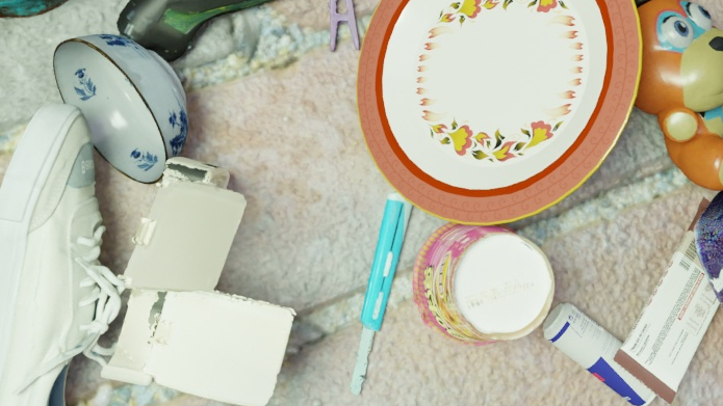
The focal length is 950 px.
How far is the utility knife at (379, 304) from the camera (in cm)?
70.7
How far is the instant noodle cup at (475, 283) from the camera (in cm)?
67.7
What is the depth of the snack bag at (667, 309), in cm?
74.0
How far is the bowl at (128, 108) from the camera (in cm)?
66.1
